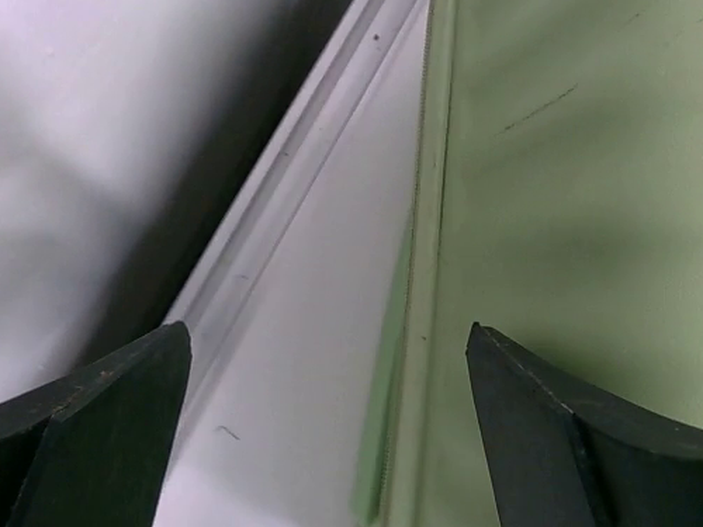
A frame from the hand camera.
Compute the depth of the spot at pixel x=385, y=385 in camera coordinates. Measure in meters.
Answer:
Close to 0.344 meters.
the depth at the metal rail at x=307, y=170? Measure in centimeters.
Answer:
Looks like 35.7 centimeters.
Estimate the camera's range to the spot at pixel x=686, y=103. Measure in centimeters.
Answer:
I'd say 13.1 centimeters.
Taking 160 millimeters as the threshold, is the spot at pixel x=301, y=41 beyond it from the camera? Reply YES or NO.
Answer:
YES
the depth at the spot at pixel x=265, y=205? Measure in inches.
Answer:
13.9 inches or so.
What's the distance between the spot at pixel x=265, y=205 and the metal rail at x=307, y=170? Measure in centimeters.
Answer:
My estimate is 3.5 centimeters.
